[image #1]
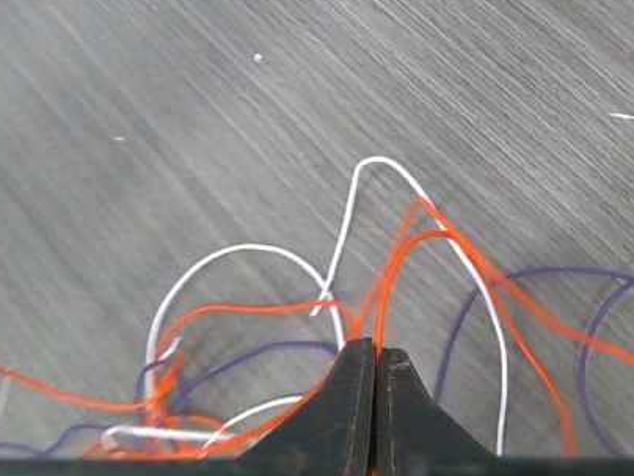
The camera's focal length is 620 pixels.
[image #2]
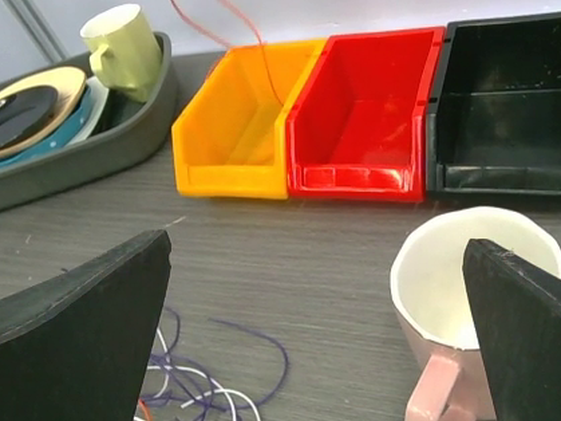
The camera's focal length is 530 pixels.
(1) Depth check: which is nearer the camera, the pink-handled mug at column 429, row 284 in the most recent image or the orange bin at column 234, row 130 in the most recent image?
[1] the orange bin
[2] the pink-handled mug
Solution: 2
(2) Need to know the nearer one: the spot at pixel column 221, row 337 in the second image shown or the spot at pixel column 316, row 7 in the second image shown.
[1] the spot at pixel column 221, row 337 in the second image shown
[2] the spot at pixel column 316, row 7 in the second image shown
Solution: 1
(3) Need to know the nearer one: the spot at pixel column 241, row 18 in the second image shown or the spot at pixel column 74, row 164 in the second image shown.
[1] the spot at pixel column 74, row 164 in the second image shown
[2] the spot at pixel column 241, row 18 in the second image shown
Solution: 1
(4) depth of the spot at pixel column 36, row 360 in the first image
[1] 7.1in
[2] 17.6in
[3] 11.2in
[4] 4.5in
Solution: 3
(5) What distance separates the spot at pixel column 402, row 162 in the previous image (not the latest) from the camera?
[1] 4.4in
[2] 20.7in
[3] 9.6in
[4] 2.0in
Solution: 3
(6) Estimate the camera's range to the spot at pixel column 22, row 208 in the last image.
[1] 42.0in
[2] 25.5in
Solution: 2
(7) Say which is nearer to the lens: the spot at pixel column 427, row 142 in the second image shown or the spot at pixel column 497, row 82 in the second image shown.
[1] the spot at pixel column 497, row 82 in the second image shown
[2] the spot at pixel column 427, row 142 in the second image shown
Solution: 2
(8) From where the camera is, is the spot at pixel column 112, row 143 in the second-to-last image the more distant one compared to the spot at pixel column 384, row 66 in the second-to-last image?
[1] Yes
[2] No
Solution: 1
